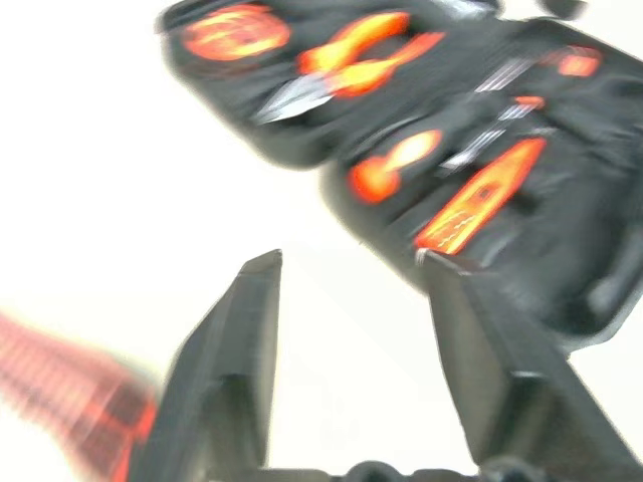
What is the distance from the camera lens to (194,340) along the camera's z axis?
0.077 meters

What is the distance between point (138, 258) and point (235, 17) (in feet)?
0.531

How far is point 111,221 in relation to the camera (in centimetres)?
18.6

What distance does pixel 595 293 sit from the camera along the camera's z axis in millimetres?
166

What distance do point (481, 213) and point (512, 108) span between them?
0.296 ft

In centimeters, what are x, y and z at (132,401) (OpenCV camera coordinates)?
(-6.3, 5.3, 13.2)

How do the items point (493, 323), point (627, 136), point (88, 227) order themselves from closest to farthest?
point (493, 323)
point (88, 227)
point (627, 136)

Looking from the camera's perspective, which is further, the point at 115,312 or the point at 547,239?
the point at 547,239

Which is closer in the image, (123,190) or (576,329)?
(576,329)

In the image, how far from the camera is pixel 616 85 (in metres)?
0.258

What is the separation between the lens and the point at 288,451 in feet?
0.461

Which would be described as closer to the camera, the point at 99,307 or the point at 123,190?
the point at 99,307

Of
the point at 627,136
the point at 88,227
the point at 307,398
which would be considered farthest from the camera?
the point at 627,136

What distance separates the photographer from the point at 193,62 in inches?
8.47

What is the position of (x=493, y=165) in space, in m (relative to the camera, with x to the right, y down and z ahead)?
(0.089, -0.040, 0.203)

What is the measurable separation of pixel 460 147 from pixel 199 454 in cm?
19.1

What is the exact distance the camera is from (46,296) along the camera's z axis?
16.3 centimetres

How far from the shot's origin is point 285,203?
20.0 centimetres

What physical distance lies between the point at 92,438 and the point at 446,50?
27.5 centimetres

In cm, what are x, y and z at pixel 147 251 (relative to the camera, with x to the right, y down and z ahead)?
(-7.9, 0.4, 17.9)

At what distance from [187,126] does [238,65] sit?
44 millimetres

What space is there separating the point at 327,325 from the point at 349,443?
1.79 inches

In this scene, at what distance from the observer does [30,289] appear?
16.3 cm
